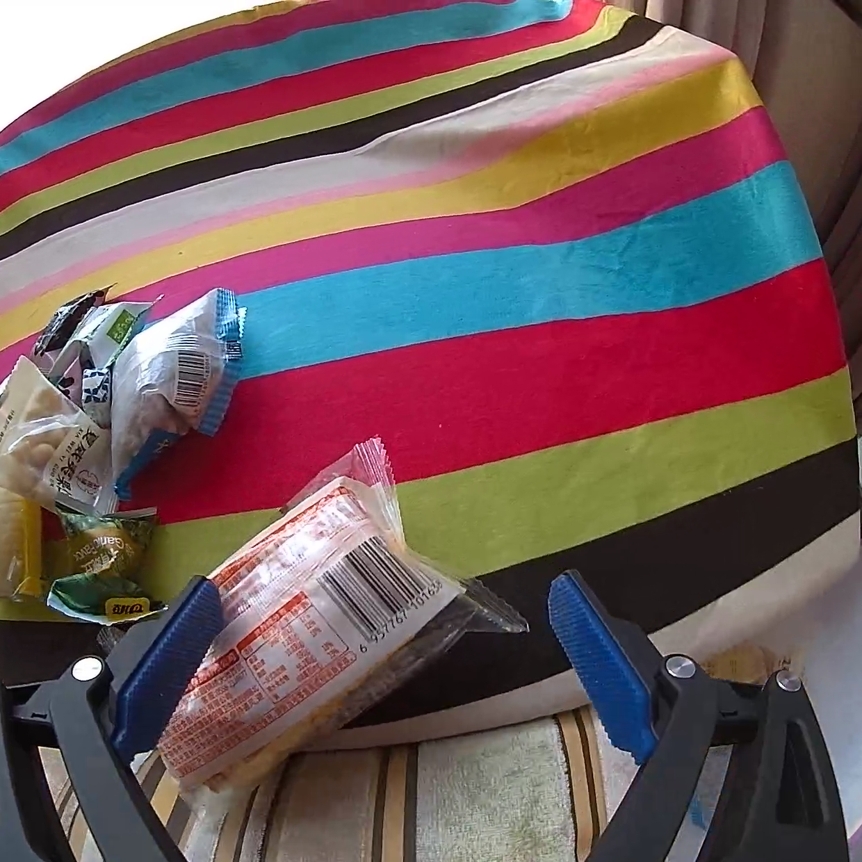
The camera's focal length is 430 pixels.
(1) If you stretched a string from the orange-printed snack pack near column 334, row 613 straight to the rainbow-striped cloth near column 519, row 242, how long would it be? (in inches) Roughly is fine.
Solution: 9 inches
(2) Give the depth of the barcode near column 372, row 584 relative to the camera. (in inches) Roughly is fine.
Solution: 4 inches
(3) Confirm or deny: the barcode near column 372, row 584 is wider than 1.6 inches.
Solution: No
